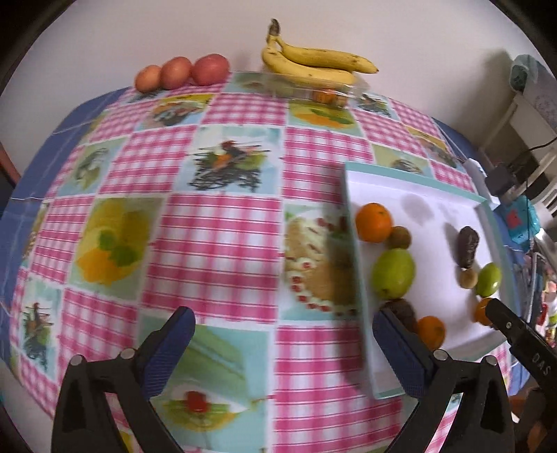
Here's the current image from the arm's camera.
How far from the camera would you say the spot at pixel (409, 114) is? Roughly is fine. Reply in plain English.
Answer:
The spot at pixel (409, 114) sits 36 cm from the camera.
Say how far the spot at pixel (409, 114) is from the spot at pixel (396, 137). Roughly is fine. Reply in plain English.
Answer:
The distance from the spot at pixel (409, 114) to the spot at pixel (396, 137) is 17 cm.
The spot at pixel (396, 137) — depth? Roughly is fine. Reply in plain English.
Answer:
Looking through the camera, the spot at pixel (396, 137) is about 29 cm away.
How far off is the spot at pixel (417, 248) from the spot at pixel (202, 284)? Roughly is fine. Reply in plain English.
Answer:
Measured in 3D, the distance from the spot at pixel (202, 284) to the spot at pixel (417, 248) is 22 cm.
